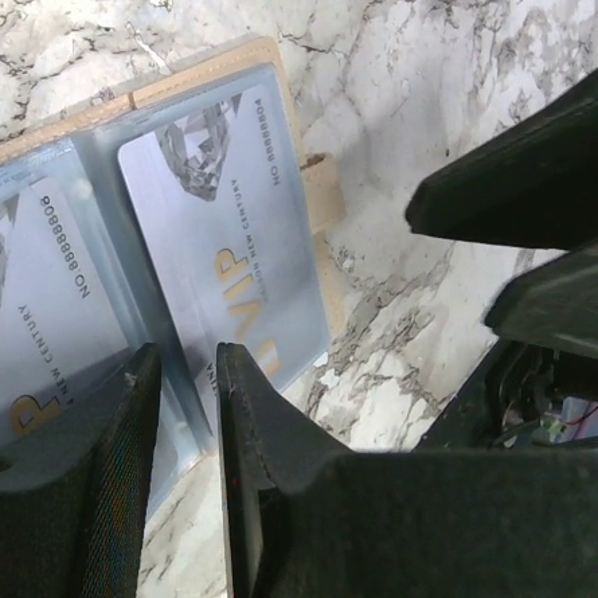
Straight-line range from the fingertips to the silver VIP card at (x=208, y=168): 2 in.
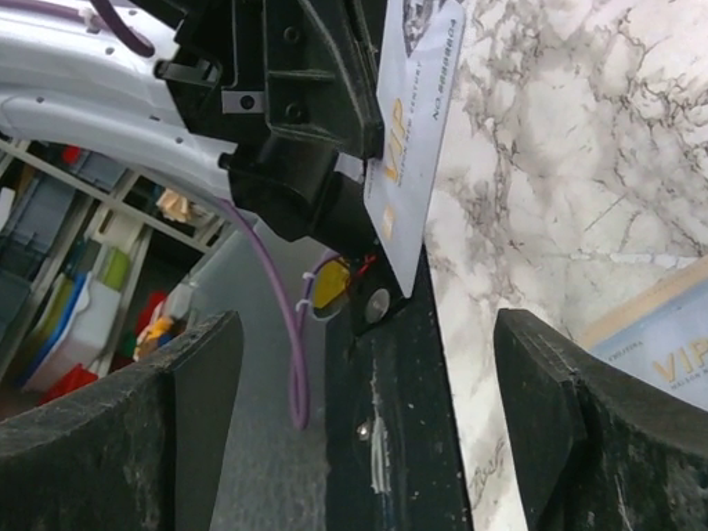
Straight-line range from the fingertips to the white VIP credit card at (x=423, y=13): 3 in.
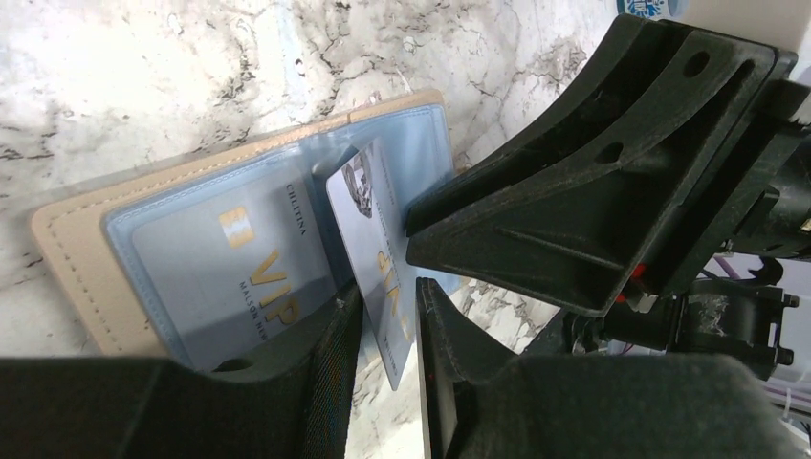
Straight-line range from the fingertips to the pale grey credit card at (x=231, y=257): 2 in.
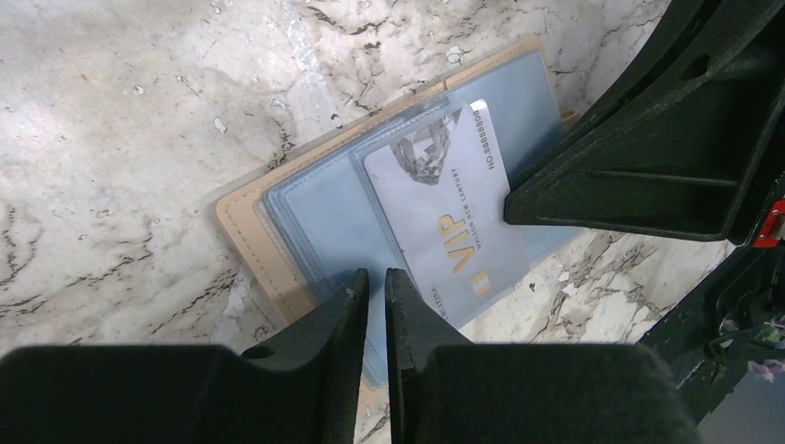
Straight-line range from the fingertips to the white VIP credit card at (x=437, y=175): 2 in.
